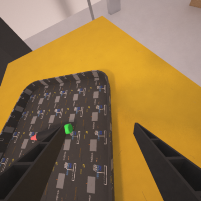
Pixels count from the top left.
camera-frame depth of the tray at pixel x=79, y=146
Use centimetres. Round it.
16
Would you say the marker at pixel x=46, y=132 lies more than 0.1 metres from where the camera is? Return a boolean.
True
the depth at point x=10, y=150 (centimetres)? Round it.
19
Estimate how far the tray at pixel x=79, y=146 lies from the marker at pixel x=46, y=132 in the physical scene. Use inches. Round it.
3
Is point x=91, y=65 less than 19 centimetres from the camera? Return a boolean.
False
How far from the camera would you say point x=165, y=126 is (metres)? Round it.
0.14
